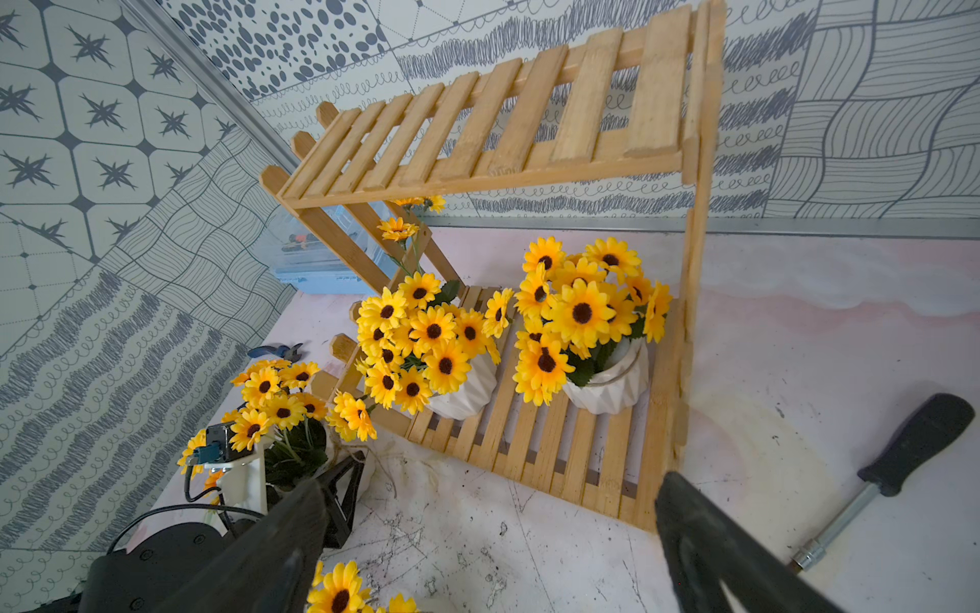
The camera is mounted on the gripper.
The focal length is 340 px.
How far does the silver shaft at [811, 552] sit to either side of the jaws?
0.230 m right
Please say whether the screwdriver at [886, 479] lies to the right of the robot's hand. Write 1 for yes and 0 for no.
1
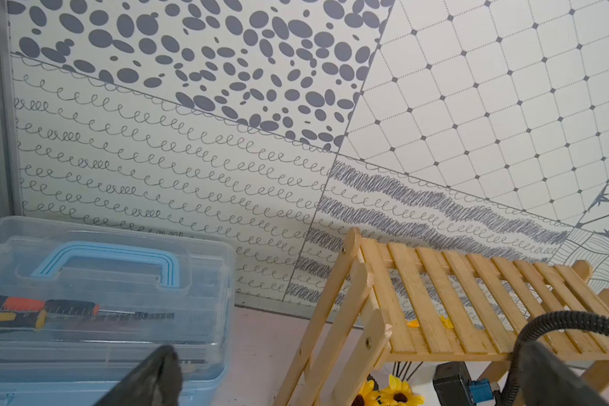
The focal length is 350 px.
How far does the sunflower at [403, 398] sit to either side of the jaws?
0.048 m right
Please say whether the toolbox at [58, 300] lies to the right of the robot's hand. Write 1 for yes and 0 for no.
0
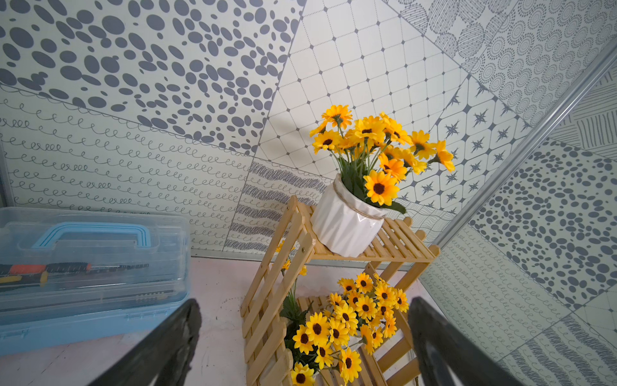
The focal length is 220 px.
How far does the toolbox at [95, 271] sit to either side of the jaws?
0.317 m left
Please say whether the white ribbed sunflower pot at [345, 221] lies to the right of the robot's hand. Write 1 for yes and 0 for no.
1
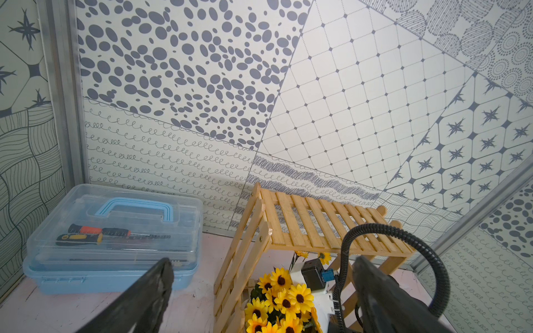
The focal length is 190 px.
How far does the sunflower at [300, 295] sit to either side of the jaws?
0.056 m right
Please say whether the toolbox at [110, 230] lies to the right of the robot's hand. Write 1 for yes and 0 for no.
0
